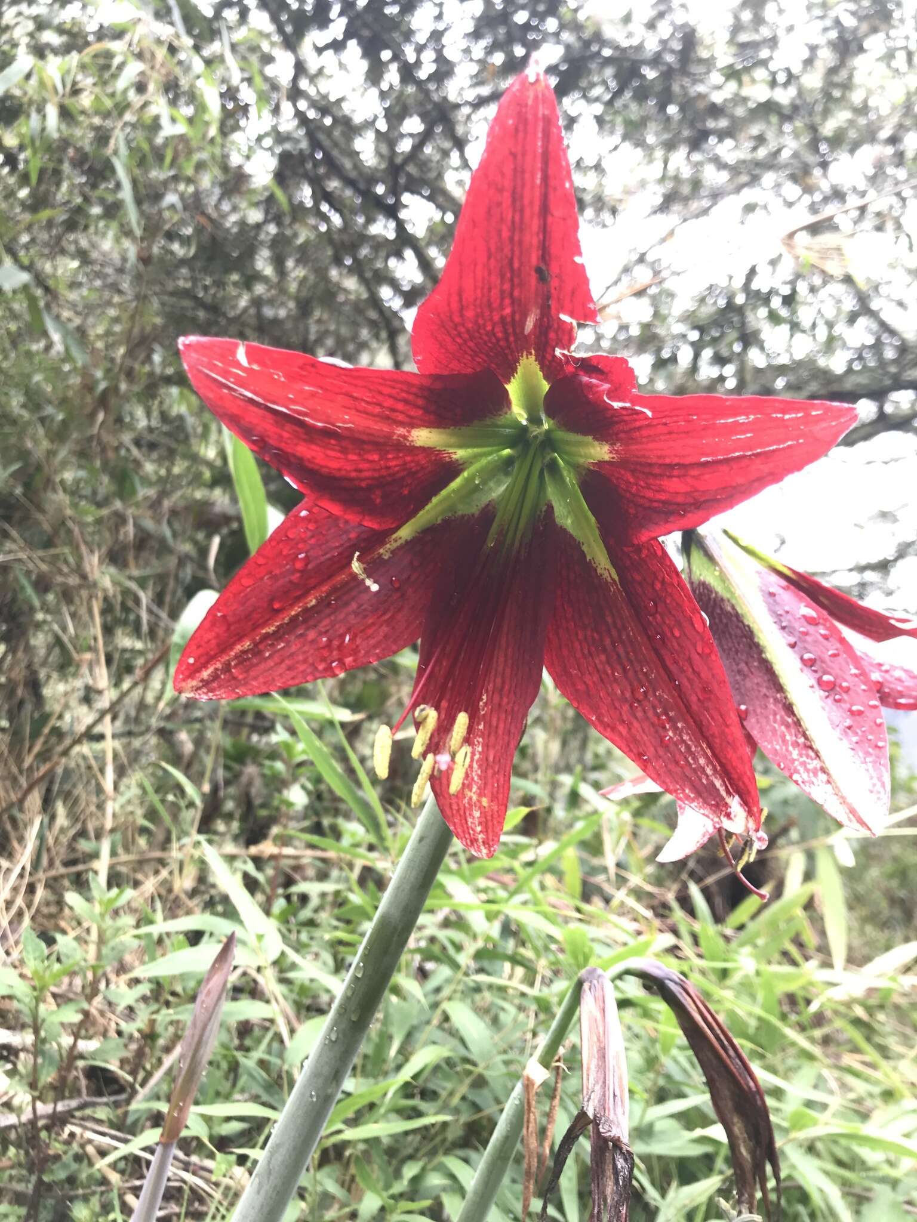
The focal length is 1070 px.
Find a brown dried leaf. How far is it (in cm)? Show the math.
Location: (198, 1041)
Edge pixels: (166, 1144), (230, 934)
Span in pixels = √((230 − 166)² + (1144 − 934)²) = 220 px
True span ≈ 4.3 cm
Distance = focal length × true span ÷ span in pixels = 1070 × 4.3 ÷ 220 = 20.9 cm
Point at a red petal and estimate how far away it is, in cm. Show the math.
Location: (486, 670)
Edge pixels: (468, 848), (491, 516)
Span in pixels = √((491 − 468)² + (848 − 516)²) = 333 px
True span ≈ 6.9 cm
Distance = focal length × true span ÷ span in pixels = 1070 × 6.9 ÷ 333 = 22.2 cm
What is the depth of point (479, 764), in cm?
21.2
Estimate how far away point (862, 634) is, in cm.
21.9
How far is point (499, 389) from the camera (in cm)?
21.8
